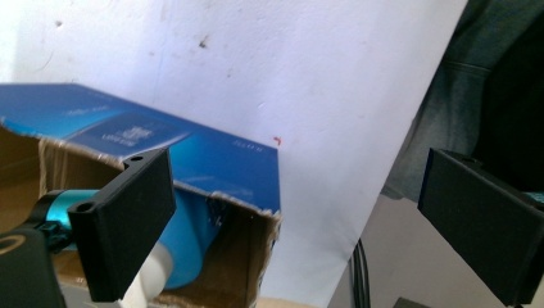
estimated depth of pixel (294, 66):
12.2 inches
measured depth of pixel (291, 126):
12.9 inches
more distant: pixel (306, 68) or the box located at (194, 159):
pixel (306, 68)
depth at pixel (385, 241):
42.1 inches
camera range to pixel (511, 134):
13.7 inches
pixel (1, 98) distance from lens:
7.7 inches
